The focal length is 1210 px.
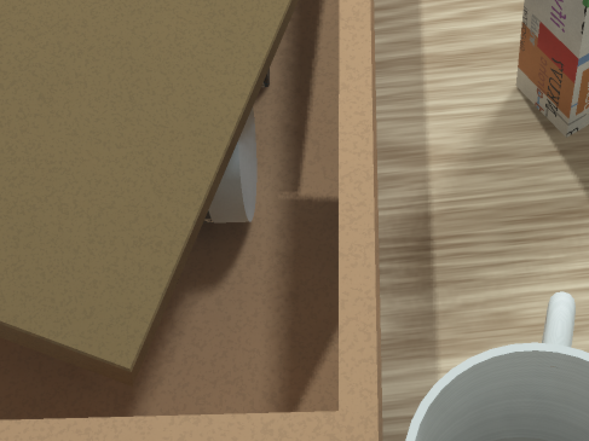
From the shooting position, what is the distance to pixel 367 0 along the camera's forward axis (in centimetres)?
50.6

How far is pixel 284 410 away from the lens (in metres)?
0.485

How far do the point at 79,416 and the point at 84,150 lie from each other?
0.364ft

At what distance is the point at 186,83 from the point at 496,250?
6.02 inches

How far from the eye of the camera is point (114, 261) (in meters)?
0.440

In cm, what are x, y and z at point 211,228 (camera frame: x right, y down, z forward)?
(-3.7, 0.4, 53.6)

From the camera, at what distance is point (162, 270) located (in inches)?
17.36

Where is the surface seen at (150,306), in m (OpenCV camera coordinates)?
(-0.051, 0.031, 0.436)

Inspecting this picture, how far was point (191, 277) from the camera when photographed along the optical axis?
52.3 cm

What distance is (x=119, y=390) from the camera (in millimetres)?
496

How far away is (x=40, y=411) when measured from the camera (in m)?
0.494

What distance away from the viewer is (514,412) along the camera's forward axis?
1.473 ft

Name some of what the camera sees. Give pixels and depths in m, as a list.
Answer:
- mug (541, 439): 0.467 m

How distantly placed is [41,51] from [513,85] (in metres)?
0.224
